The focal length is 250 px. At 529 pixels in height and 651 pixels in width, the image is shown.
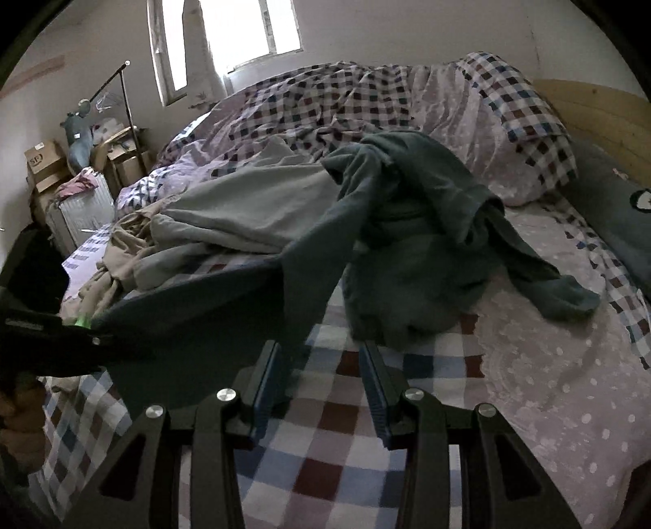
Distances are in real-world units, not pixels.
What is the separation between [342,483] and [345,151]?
0.28 meters

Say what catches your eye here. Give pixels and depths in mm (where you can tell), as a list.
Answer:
- pale green cloth [244,208]: 334 mm
- checked blanket [326,460]: 120 mm
- cardboard box [45,163]

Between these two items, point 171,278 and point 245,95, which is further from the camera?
point 245,95

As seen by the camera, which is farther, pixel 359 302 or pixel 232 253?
pixel 232 253

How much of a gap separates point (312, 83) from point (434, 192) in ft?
2.28

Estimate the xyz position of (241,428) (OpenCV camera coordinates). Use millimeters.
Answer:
(-24, 45, 64)

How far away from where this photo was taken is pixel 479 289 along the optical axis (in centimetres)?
19.3

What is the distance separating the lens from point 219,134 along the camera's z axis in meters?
0.67

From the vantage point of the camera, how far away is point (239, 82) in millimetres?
941

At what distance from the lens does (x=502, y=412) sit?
0.12m

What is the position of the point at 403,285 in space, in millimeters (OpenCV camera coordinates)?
(61, 3, 176)

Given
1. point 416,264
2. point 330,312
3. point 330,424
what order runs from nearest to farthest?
point 330,424 → point 416,264 → point 330,312

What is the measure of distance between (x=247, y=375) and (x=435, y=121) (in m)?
0.67

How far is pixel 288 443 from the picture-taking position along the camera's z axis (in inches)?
5.21

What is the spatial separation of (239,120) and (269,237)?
1.974 feet

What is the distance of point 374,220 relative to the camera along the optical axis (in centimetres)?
21.1

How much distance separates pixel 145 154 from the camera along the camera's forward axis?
1153mm

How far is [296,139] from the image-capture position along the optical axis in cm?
56.7
